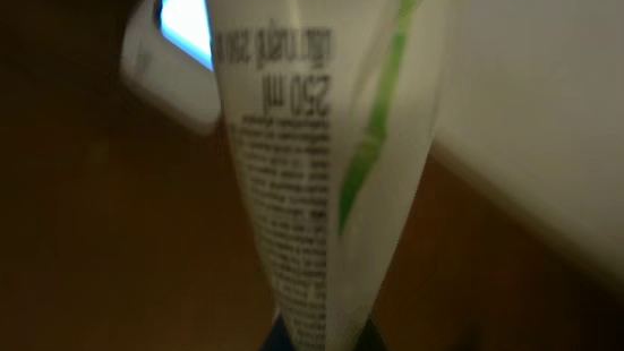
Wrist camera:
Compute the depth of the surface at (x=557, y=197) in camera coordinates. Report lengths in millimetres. Its depth is about 484 millimetres.
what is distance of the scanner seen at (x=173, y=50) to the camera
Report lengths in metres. I'd estimate 0.296 metres.
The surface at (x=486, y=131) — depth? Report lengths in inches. Depth: 17.2 inches.
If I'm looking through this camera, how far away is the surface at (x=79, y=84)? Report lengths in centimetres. Roughly 31.8 centimetres from the viewpoint.
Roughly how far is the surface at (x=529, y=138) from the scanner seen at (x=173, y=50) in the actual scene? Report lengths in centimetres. About 38.4 centimetres, straight-line.
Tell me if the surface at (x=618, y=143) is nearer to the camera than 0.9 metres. Yes
